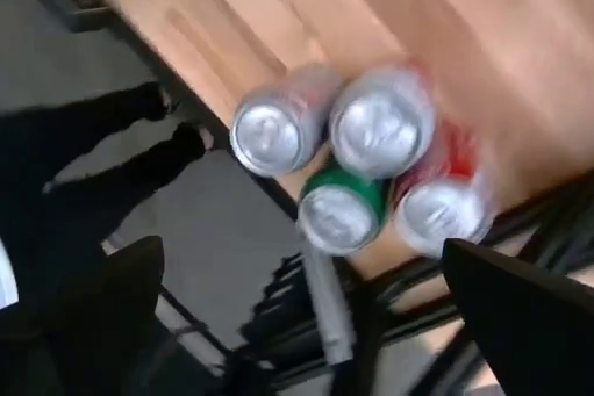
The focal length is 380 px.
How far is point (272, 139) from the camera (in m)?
0.25
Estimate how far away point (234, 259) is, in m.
0.49
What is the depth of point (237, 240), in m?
0.47
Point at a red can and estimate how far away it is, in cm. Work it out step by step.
Pixel: (441, 203)
Opposite edges: (390, 201), (484, 175)
Size in the image = √((484 - 390)² + (201 - 175)²) = 98 px
Actual size ≈ 6.3 cm
Distance from the camera = focal length · actual size / size in the image = 380 · 6.3 / 98 = 24.4 cm
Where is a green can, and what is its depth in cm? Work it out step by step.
Pixel: (343, 206)
Opposite edges: (301, 196), (381, 226)
Size in the image = √((381 - 301)² + (226 - 196)²) = 85 px
Actual size ≈ 6.0 cm
Distance from the camera = focal length · actual size / size in the image = 380 · 6.0 / 85 = 26.8 cm
